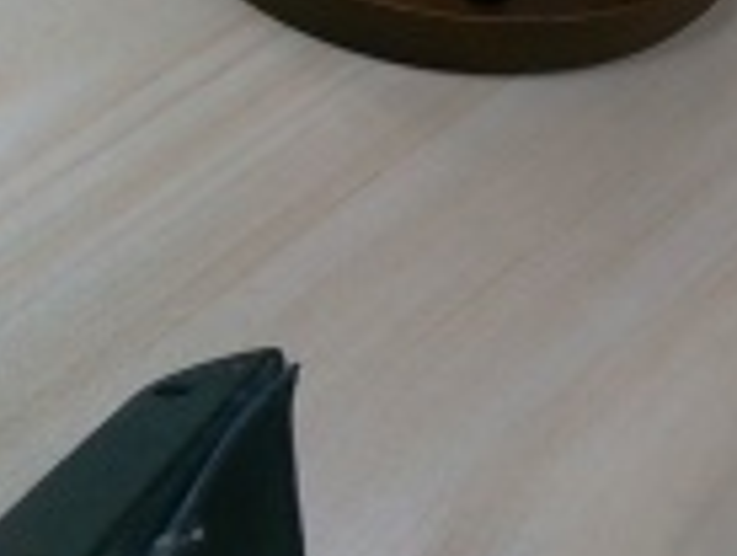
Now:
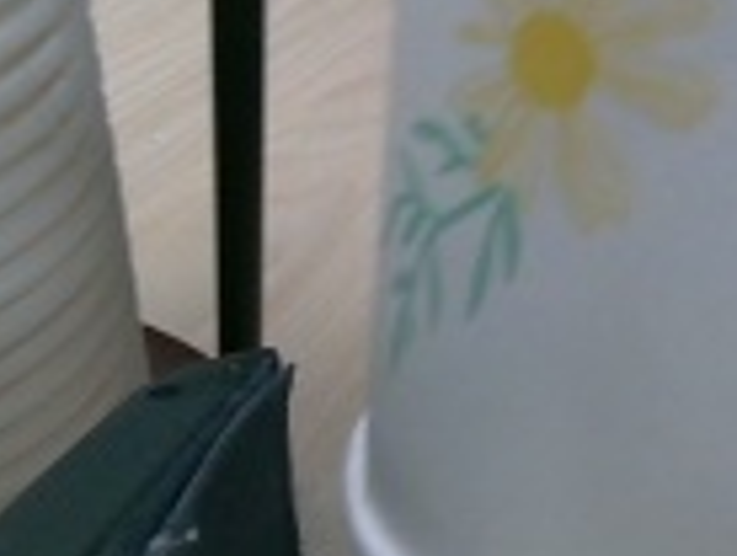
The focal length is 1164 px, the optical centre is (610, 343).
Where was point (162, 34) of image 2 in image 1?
out of view
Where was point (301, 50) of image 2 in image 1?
out of view
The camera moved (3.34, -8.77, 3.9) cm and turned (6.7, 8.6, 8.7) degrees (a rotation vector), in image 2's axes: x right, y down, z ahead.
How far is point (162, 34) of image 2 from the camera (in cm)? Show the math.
Match in image 1: out of view, so can't triangulate
Depth by eye: about 31.8 cm
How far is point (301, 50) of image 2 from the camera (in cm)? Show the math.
Match in image 1: out of view, so can't triangulate
Depth by eye: about 32.7 cm
